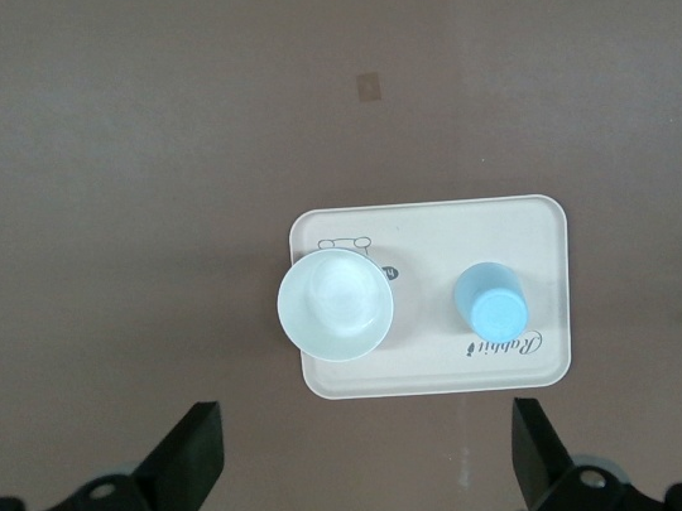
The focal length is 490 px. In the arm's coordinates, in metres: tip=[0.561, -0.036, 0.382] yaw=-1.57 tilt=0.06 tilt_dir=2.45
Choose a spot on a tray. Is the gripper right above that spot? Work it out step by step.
Tray: pixel (423, 244)
Going straight down, the gripper lands at: (404, 234)
Gap right in the image ≈ 0.021 m
Gap up in the image ≈ -0.011 m
Image right, in the arm's axes = (cos(yaw), sin(yaw)) = (cos(-1.57), sin(-1.57)) = (0.001, -1.000)
Image up, in the arm's axes = (-sin(yaw), cos(yaw)) = (1.000, 0.001)
Move = gap right × image right + gap up × image up = 0.021 × (0.001, -1.000) + (-0.011) × (1.000, 0.001) = (-0.011, -0.021) m
Goal = tip + move = (0.561, -0.036) + (-0.011, -0.021) = (0.550, -0.057) m
Length of the move = √((-0.011)² + (-0.021)²) = 0.024 m
Lined up (within 0.02 m)? 0.024 ≥ 0.02, so no
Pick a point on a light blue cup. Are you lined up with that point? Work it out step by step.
Light blue cup: pixel (490, 303)
Going straight down, the gripper lands at: (404, 234)
Gap right in the image ≈ 0.084 m
Gap up in the image ≈ -0.054 m
Image right, in the arm's axes = (cos(yaw), sin(yaw)) = (cos(-1.57), sin(-1.57)) = (0.001, -1.000)
Image up, in the arm's axes = (-sin(yaw), cos(yaw)) = (1.000, 0.001)
Move = gap right × image right + gap up × image up = 0.084 × (0.001, -1.000) + (-0.054) × (1.000, 0.001) = (-0.054, -0.084) m
Goal = tip + move = (0.561, -0.036) + (-0.054, -0.084) = (0.507, -0.120) m
Length of the move = √((-0.054)² + (-0.084)²) = 0.100 m
Lined up (within 0.02 m)? 0.100 ≥ 0.02, so no
